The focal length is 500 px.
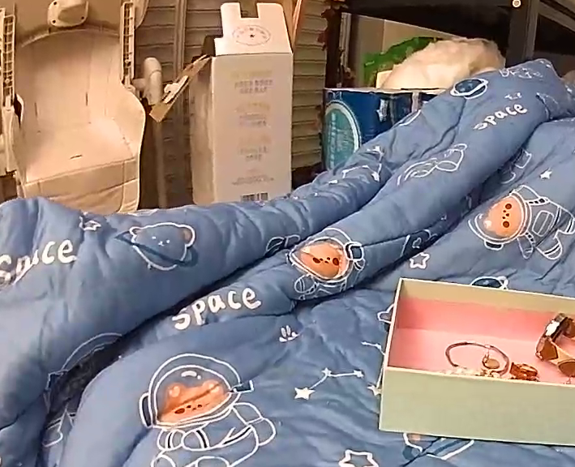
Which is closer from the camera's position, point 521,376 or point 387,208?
point 521,376

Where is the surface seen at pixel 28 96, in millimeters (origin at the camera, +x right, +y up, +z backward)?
(-718, 397, -1192)

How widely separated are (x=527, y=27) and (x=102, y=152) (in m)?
1.014

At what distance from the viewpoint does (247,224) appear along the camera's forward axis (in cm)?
44.1

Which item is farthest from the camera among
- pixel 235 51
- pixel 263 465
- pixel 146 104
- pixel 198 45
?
pixel 198 45

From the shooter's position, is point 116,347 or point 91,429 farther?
point 116,347

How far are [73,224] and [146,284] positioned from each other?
0.075 metres

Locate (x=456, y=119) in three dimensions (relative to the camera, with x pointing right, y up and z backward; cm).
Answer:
(20.8, 15.3, -60.8)

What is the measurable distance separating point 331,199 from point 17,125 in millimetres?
956

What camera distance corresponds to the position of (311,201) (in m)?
0.512

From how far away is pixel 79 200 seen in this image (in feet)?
3.826

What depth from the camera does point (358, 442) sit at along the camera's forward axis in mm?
285

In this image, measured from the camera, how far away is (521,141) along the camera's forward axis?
54.5 centimetres

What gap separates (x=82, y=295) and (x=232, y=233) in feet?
0.470

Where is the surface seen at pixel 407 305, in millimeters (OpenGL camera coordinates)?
(105, -63, -424)

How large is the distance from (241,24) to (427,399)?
57.6 centimetres

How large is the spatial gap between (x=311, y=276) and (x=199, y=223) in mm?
112

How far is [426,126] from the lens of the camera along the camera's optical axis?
2.002 feet

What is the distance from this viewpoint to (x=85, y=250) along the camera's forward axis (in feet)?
1.127

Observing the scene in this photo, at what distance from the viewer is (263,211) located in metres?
0.470

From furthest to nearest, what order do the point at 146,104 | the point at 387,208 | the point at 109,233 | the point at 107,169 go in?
the point at 146,104 > the point at 107,169 > the point at 387,208 > the point at 109,233

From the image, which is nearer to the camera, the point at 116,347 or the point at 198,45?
the point at 116,347

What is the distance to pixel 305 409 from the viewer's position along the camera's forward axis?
1.028 feet
